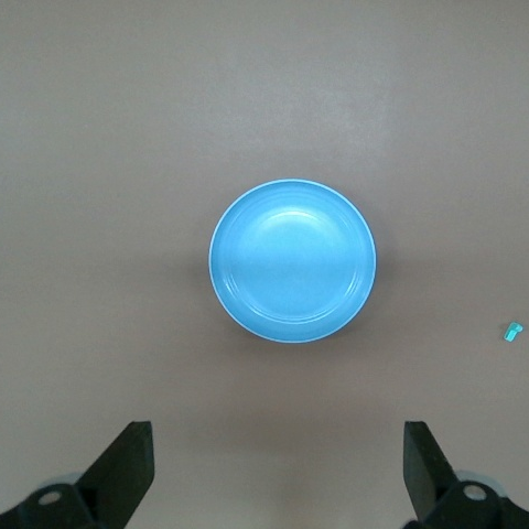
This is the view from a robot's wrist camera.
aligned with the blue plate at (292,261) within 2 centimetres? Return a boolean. False
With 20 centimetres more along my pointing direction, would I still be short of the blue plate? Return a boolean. True
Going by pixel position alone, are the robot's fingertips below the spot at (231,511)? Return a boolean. False
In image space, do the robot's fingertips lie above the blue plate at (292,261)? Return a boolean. False
